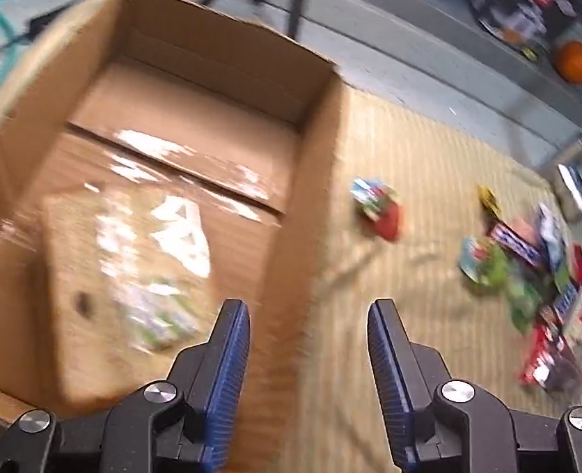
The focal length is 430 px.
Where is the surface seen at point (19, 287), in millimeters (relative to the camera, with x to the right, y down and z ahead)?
(-144, 30, 194)

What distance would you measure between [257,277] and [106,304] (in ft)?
0.319

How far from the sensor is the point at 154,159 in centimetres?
25.7

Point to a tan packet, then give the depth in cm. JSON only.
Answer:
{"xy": [129, 267], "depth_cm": 18.9}

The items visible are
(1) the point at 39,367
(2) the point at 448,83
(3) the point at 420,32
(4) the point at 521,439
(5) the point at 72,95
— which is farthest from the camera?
(2) the point at 448,83

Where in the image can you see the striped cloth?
[387, 469]

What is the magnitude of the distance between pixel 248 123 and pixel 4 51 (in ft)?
0.762

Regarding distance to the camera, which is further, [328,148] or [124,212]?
[328,148]

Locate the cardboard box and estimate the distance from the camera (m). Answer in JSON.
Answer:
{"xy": [317, 184], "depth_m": 0.240}

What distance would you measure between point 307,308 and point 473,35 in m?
0.446

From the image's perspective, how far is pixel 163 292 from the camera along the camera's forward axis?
19.1cm

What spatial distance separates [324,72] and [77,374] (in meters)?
0.236

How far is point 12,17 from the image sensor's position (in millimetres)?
305

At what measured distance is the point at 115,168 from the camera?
24.5cm

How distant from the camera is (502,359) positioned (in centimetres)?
30.0

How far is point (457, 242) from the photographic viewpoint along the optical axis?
0.333 meters

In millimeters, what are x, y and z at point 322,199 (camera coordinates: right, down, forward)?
(17, -19, 225)

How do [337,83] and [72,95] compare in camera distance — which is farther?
[337,83]

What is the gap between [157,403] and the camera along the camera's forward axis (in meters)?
0.076

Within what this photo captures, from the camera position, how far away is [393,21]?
450mm
